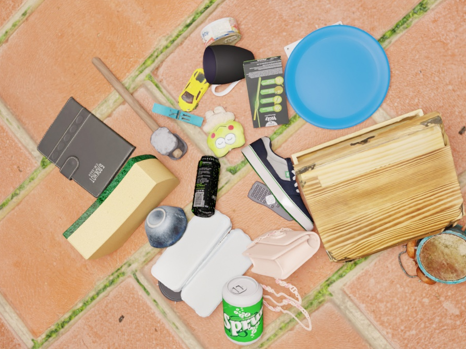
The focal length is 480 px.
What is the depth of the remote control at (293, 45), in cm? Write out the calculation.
Opposite edges: (286, 54), (340, 21)
Real span across the view ≈ 14.3 cm
Span in the image = √((340 - 286)² + (54 - 21)²) = 63 px
Depth = focal length · real span / span in the image = 480 · 14.3 / 63 = 109.0 cm
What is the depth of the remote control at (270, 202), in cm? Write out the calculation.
Opposite edges: (248, 193), (293, 219)
Real span across the view ≈ 11.9 cm
Span in the image = √((293 - 248)² + (219 - 193)²) = 52 px
Depth = focal length · real span / span in the image = 480 · 11.9 / 52 = 109.8 cm
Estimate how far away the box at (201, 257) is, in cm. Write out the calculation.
Opposite edges: (229, 218), (168, 288)
Real span across the view ≈ 20.9 cm
Span in the image = √((229 - 168)² + (288 - 218)²) = 93 px
Depth = focal length · real span / span in the image = 480 · 20.9 / 93 = 107.9 cm
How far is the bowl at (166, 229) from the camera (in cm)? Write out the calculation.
Opposite edges: (165, 205), (165, 247)
Real span across the view ≈ 9.7 cm
Span in the image = 247 - 205 = 42 px
Depth = focal length · real span / span in the image = 480 · 9.7 / 42 = 110.9 cm
